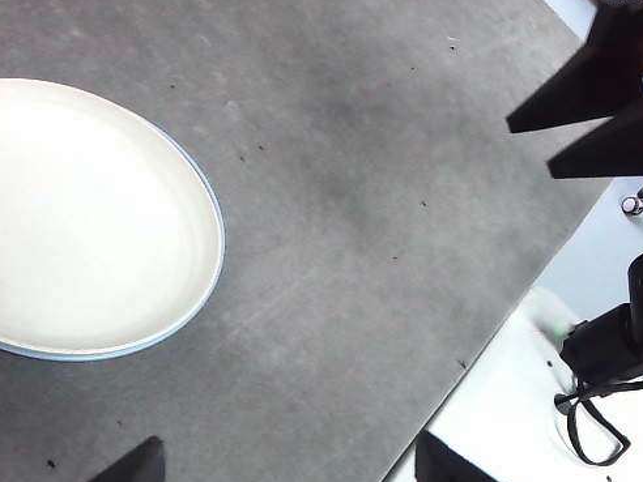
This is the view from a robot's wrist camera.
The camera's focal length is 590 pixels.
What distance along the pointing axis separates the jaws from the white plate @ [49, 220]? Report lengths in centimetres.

28.1 centimetres.

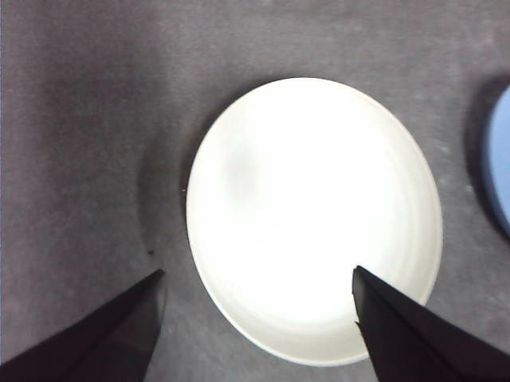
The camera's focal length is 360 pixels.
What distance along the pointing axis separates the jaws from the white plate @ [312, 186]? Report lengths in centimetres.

16.6 centimetres.

